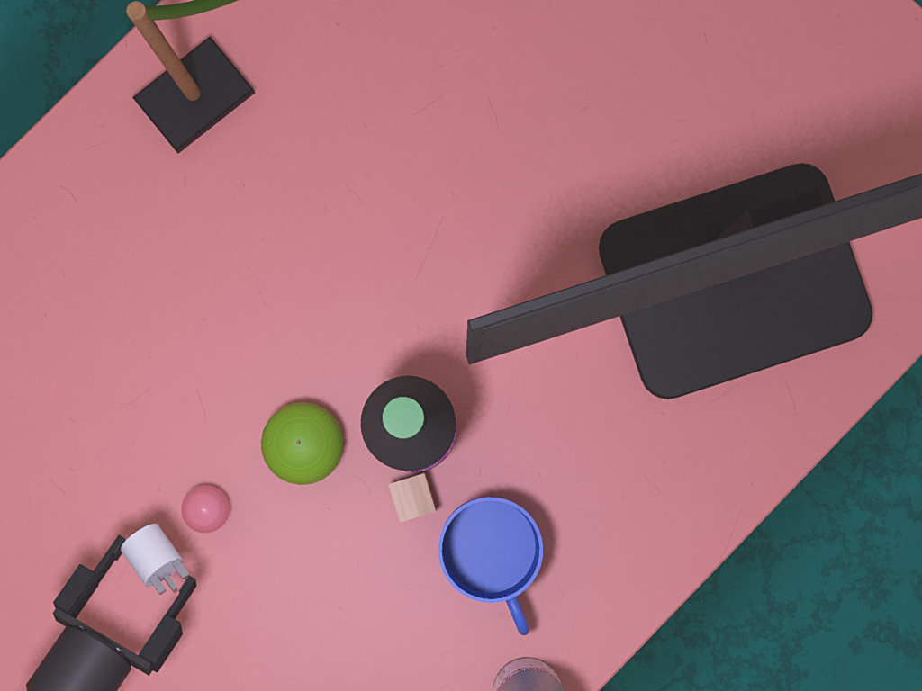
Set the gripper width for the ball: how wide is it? Around 0.04 m
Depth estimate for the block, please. Around 1.46 m
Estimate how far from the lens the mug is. Around 1.50 m
